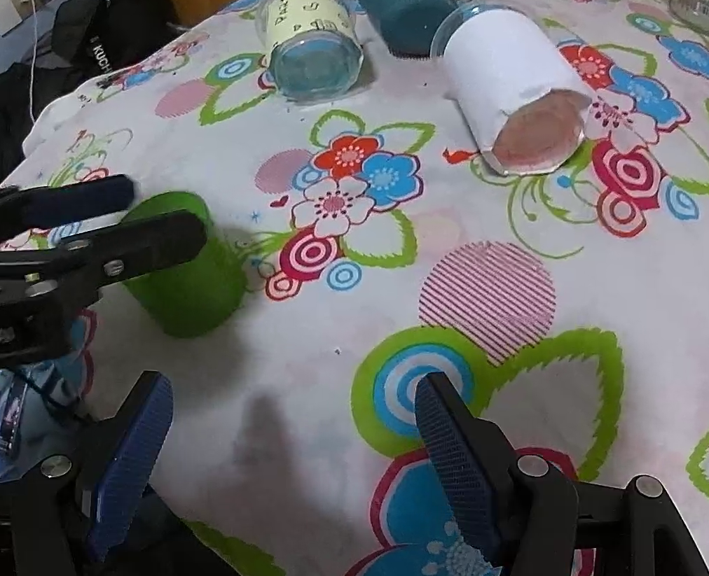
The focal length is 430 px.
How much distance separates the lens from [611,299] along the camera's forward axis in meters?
0.166

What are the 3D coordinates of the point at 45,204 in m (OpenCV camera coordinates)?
(-0.139, -0.037, 0.157)

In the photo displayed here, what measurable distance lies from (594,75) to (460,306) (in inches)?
8.94

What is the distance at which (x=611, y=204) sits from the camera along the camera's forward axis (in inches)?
7.57

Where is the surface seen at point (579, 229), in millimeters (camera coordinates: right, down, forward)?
(110, -27, 188)

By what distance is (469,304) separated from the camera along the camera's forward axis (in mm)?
177

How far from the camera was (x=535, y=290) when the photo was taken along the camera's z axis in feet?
0.574

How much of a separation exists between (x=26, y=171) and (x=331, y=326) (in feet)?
1.147

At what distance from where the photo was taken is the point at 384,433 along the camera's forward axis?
0.499 feet

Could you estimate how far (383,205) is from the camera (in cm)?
21.4

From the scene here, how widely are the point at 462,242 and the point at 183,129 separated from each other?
0.727 feet

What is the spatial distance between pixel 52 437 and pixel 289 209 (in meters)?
0.494

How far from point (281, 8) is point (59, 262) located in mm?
233

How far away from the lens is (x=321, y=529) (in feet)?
0.442

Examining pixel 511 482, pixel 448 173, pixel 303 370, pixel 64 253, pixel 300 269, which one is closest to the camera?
pixel 511 482

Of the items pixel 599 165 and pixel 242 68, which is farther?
pixel 242 68

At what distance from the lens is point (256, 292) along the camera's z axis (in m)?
0.195

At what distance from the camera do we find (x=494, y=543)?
67mm

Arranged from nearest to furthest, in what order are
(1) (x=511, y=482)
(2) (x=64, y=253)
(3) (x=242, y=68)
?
(1) (x=511, y=482)
(2) (x=64, y=253)
(3) (x=242, y=68)

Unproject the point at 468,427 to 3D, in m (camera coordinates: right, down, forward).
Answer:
(0.027, 0.032, 0.094)

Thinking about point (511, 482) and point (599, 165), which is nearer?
point (511, 482)

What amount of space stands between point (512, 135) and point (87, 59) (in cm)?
101.9

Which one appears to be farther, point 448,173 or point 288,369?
point 448,173
